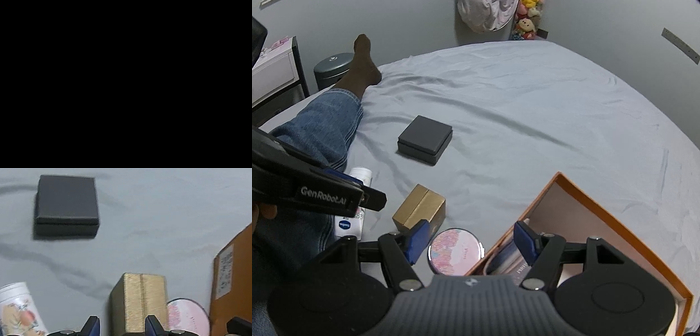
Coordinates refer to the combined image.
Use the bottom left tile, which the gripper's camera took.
The true width of the flat dark grey box seen at <67, 205> is 6.5 cm.
